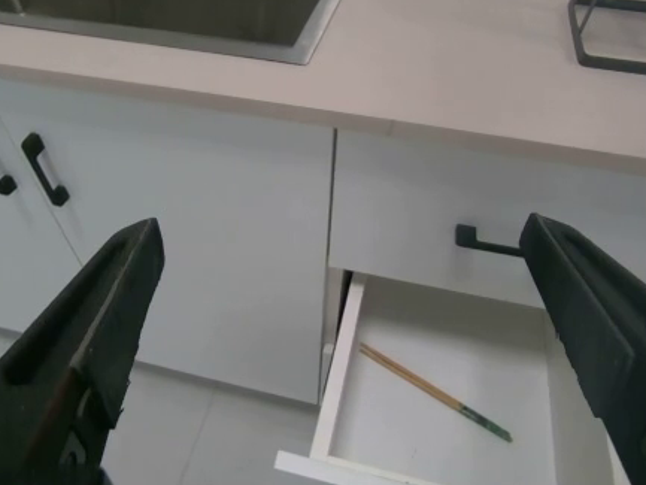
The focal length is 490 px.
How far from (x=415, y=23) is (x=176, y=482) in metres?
0.855

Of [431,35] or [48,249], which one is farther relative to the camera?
[48,249]

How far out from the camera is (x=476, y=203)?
47.0 cm

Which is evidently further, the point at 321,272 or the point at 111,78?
the point at 321,272

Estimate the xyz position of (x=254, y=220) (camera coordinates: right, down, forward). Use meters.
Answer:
(-0.080, -0.025, 0.557)

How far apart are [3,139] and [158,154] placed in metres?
0.199

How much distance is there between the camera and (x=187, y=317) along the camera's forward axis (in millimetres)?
761

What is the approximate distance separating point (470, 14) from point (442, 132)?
0.799ft

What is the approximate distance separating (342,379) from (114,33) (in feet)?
1.420

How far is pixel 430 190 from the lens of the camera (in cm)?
46.9

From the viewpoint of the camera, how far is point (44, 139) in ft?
1.739

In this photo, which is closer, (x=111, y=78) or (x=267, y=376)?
(x=111, y=78)

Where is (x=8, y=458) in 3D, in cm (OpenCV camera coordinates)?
(-4.2, 2.8, 6.2)

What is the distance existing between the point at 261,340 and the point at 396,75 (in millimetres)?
465

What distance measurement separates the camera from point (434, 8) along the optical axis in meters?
0.568

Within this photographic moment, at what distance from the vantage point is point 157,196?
0.561m

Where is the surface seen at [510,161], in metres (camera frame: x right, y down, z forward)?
(0.158, -0.068, 0.422)

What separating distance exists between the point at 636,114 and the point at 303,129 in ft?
0.949

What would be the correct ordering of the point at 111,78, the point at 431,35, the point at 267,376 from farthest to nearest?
the point at 267,376
the point at 431,35
the point at 111,78

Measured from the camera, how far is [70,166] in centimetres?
55.3

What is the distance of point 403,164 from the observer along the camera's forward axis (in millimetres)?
451

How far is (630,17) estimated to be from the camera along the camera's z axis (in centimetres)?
56.7

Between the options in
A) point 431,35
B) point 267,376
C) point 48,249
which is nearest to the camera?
point 431,35
